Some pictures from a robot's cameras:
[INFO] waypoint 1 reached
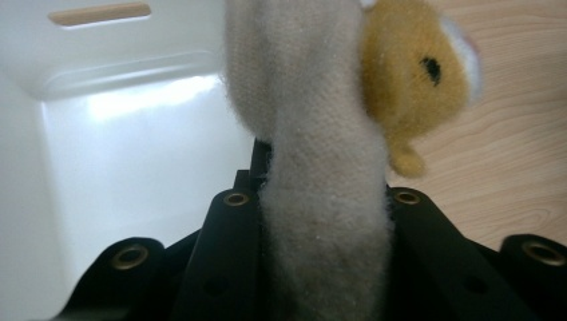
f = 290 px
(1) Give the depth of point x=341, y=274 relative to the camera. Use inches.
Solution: about 2.6 inches
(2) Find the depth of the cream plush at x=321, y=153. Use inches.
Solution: about 2.7 inches
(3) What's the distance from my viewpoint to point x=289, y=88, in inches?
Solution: about 3.1 inches
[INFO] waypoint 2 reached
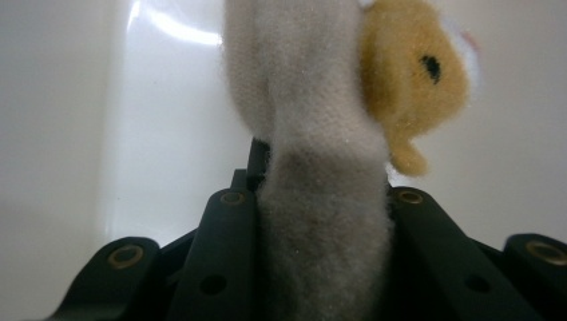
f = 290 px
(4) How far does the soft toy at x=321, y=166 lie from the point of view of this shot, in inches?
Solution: about 2.8 inches
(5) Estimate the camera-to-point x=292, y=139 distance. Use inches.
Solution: about 2.9 inches
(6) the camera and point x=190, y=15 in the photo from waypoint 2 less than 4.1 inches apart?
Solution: no
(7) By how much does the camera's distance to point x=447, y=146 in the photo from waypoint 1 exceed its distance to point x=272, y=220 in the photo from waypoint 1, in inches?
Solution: about 9.9 inches
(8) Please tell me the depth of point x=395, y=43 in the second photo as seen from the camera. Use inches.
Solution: about 2.8 inches
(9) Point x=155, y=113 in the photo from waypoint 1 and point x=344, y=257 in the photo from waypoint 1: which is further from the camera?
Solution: point x=155, y=113 in the photo from waypoint 1
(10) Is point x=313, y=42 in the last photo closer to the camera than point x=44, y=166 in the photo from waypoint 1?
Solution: yes
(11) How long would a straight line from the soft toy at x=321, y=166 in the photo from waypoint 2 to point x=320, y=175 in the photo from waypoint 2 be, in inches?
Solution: about 0.1 inches
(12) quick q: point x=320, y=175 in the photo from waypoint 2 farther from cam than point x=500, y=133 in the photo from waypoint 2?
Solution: no
